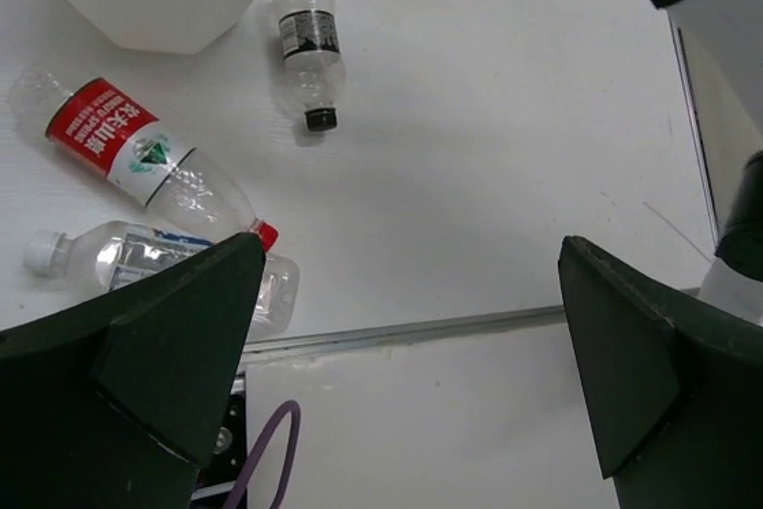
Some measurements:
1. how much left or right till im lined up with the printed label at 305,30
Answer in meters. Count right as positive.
-0.115
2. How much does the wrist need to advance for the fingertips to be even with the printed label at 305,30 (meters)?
0.360
